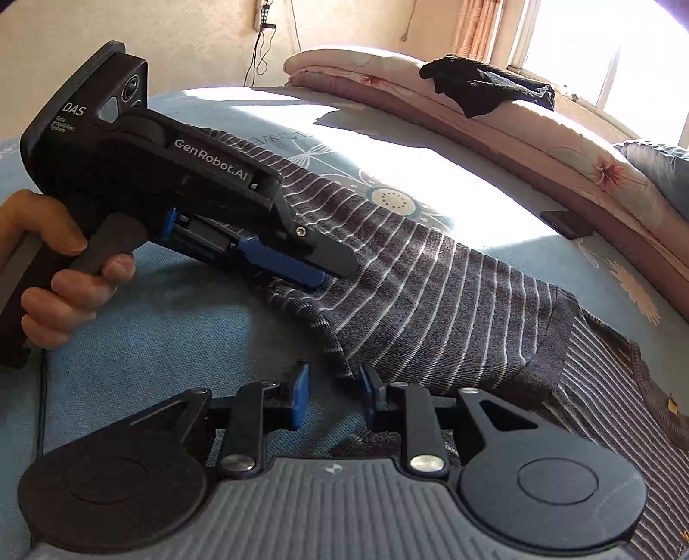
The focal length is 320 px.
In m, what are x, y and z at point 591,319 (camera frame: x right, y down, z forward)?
(0.255, 0.024, 0.242)

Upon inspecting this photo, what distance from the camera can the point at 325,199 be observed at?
30.3 centimetres

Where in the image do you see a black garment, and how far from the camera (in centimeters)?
[487, 86], 51.8 centimeters

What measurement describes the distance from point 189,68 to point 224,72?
0.581 ft

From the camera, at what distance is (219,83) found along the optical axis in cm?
116.2

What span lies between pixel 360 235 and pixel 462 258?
0.327 ft

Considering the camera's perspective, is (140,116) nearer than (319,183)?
Yes

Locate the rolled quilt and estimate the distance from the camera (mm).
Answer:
(560,142), 515 mm

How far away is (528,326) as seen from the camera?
0.738 feet

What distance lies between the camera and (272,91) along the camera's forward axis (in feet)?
2.525

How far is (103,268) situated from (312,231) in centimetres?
11.1

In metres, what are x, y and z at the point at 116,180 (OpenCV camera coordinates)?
(-0.096, -0.051, 0.110)

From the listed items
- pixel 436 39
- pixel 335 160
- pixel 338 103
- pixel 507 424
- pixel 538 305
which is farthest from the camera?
pixel 436 39

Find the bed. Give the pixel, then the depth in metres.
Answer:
(172, 345), 0.167 metres

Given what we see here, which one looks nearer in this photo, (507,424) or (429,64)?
(507,424)

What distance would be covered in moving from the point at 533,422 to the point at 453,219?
31.9cm

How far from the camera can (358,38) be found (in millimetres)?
1472

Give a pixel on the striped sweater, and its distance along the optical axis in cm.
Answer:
(431,293), 23.6 cm

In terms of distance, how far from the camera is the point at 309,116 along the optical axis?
0.561m

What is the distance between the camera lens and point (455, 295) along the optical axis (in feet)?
0.791

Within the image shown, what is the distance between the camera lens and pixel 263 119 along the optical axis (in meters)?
0.501
